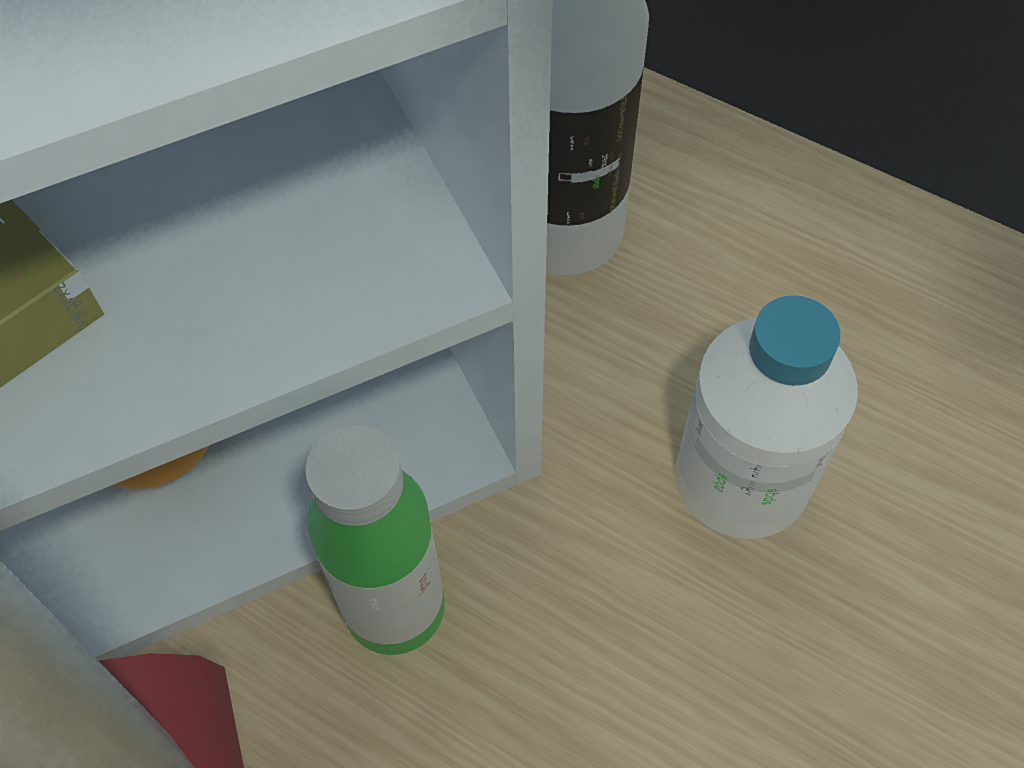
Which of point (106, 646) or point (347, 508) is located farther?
point (106, 646)

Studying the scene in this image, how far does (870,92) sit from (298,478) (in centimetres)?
155.2

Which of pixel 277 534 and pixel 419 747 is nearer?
pixel 419 747

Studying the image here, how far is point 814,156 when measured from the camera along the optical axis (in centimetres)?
61.3

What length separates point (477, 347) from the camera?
1.585 ft

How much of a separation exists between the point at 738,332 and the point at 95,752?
0.304 metres

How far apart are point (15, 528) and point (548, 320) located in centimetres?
25.4

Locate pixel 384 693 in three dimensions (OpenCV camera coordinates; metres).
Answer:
(-0.052, 0.125, 0.479)

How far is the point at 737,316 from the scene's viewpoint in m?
0.566

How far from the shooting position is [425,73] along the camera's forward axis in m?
0.384

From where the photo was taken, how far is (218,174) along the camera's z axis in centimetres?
42.4

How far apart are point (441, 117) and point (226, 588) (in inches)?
8.69

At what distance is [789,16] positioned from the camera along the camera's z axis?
191.7 centimetres

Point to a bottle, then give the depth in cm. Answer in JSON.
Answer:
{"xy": [765, 418], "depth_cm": 43.2}

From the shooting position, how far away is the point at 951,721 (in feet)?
1.547

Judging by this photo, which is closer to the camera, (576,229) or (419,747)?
(419,747)

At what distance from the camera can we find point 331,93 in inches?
17.40

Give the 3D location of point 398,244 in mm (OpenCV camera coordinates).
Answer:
(-39, -48, 408)
